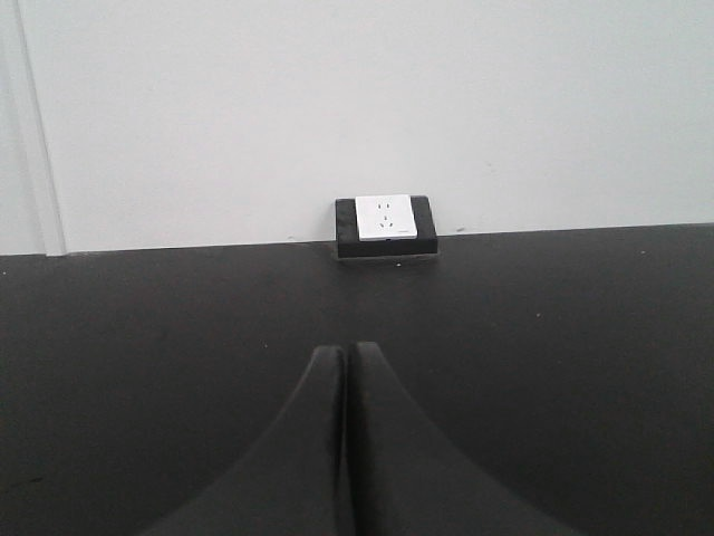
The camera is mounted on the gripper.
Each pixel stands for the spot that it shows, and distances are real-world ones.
How far is the point at 26,487 away from the point at 22,346? 24 cm.
Distance to the point at 393,31 exceeds distance to the point at 126,327 by how much? 18 cm.
Measure how far the point at 393,31 and the point at 258,103 are from each other. 22 cm.
Who is nearer to the camera, the point at 258,103 or the point at 402,341? The point at 402,341.
Compute the depth of the point at 26,487 in camera coordinates. 38 cm.
quick q: the point at 210,116 farther from cam than the point at 22,346? True or false? True.
